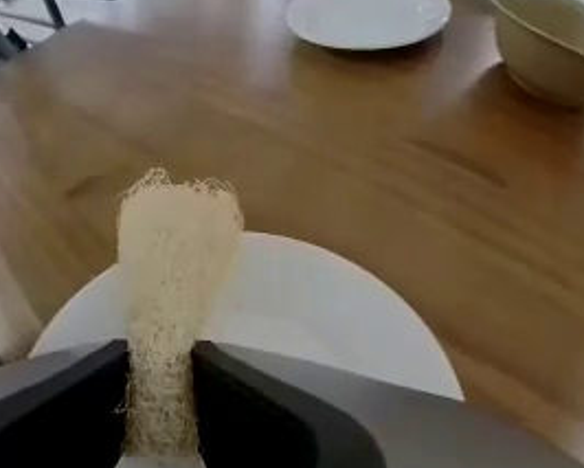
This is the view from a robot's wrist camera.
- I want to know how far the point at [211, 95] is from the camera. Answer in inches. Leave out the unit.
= 8.0
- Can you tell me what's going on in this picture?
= A gripper is holding a pale, fibrous scrubber over a white plate on a wooden table, with another plate and a bowl farther back.
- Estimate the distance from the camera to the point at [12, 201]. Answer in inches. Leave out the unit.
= 6.0
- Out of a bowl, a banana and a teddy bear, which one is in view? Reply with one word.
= Bowl
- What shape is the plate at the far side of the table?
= It is round.
